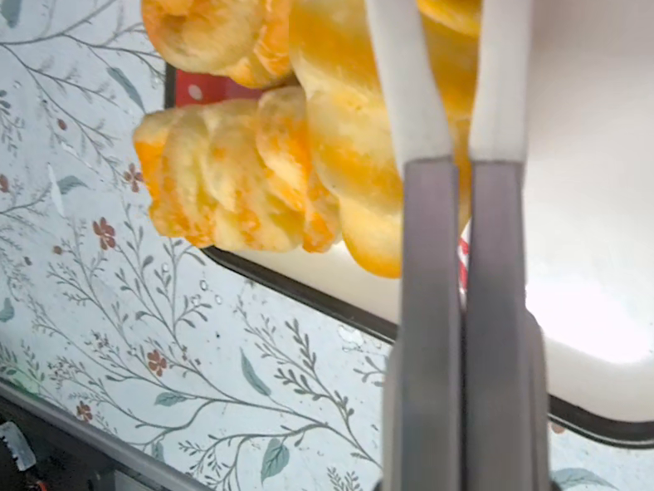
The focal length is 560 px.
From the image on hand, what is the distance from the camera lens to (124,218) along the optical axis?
35.9cm

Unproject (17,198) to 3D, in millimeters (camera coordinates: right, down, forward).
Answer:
(-191, -31, 422)

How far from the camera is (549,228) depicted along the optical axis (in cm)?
19.7

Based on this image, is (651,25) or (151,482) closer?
(651,25)

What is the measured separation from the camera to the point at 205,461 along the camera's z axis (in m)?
0.370

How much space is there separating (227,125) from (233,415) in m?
0.177

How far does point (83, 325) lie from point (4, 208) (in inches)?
3.68

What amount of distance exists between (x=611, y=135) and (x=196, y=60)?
15.2 centimetres

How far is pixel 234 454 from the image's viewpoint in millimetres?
351

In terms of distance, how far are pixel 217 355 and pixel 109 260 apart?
91 mm

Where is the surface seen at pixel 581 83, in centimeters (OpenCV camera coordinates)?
(8.9, -5.3, 17.7)

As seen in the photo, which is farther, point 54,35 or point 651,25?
point 54,35

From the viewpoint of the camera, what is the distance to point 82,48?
34.5cm

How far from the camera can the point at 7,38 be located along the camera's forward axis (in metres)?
0.385

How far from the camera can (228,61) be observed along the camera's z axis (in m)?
0.218

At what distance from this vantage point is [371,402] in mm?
279

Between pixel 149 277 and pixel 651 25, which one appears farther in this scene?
pixel 149 277
